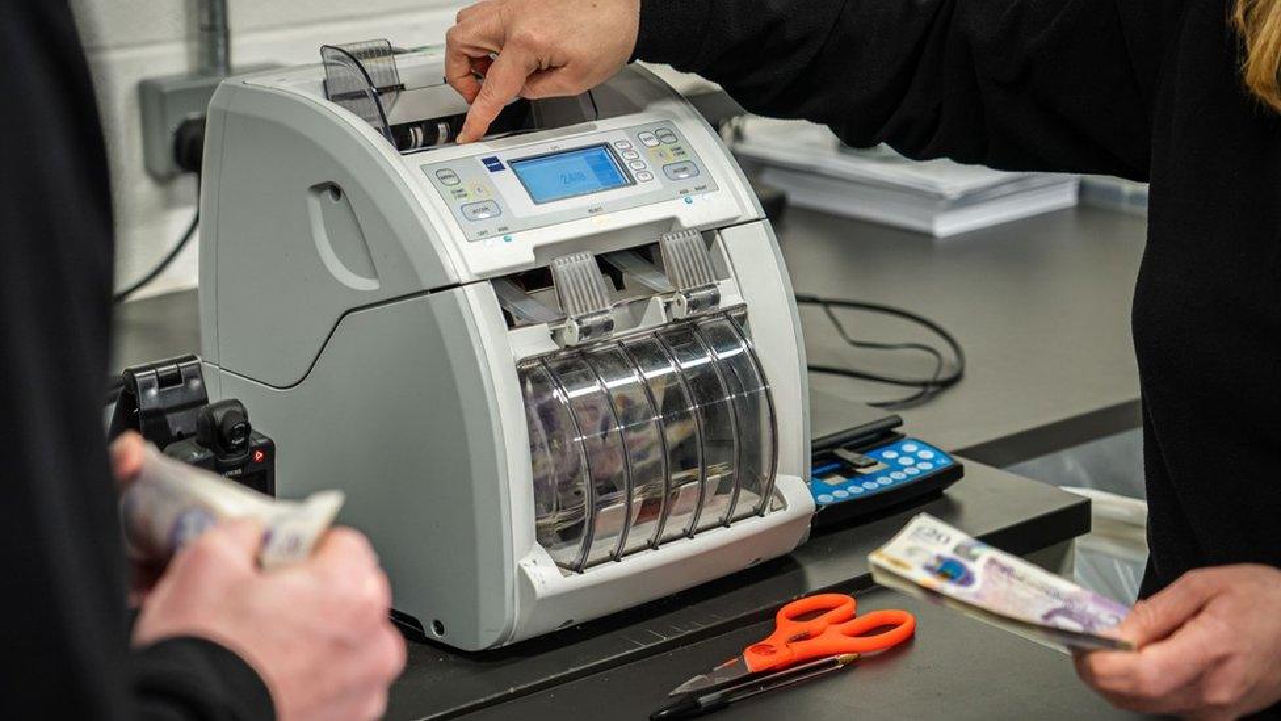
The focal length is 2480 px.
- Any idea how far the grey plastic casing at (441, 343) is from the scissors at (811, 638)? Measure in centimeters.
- ~27.2 centimeters
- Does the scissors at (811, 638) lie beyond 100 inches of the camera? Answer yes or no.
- no
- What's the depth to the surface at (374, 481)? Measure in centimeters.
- ~139.6 centimeters
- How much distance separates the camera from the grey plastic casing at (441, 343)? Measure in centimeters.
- ~133.3 centimeters
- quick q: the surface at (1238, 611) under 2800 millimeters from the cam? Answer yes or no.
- yes
